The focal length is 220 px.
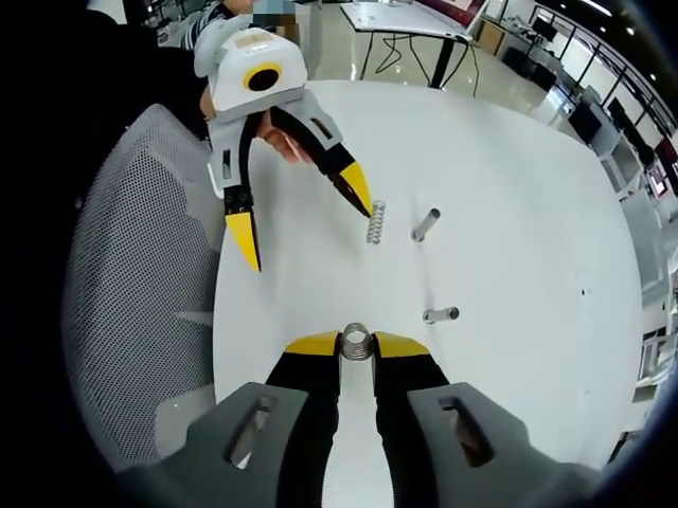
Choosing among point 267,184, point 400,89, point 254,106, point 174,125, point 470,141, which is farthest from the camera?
point 400,89

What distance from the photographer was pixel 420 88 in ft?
1.336

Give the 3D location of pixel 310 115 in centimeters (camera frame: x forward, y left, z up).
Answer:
(16.7, 3.1, 10.9)

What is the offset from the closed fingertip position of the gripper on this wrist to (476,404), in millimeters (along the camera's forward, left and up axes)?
(-82, -32, 17)

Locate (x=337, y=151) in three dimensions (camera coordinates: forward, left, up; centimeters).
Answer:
(17.6, 0.8, 7.7)

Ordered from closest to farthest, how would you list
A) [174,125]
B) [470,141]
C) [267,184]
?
[174,125]
[267,184]
[470,141]

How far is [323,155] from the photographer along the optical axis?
0.175 m

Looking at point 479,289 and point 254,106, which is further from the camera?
point 479,289

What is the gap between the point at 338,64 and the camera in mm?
1716

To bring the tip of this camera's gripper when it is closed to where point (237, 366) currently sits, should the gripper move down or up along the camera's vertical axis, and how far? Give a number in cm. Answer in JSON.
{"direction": "down", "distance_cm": 6.9}

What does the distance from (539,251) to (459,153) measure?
21.6 cm

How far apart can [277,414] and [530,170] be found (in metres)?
0.533

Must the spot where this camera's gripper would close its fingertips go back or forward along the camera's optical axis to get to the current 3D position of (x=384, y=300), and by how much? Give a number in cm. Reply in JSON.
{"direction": "forward", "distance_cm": 10.6}

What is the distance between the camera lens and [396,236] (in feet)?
0.863

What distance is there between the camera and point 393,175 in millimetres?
301

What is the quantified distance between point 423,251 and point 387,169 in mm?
128

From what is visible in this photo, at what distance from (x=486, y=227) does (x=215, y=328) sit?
373 mm

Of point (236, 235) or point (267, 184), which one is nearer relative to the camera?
point (236, 235)

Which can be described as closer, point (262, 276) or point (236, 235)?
point (236, 235)

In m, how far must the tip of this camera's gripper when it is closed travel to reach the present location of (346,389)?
0.106

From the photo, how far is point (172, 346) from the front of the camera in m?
0.175

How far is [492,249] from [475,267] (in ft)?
0.146

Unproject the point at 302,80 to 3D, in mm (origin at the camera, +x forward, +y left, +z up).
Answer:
(132, 33, 121)

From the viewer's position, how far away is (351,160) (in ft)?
0.590

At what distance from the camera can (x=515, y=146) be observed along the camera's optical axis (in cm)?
35.6

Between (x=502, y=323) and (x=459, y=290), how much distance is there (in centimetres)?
8.0

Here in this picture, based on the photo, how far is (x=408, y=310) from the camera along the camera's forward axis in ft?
0.746
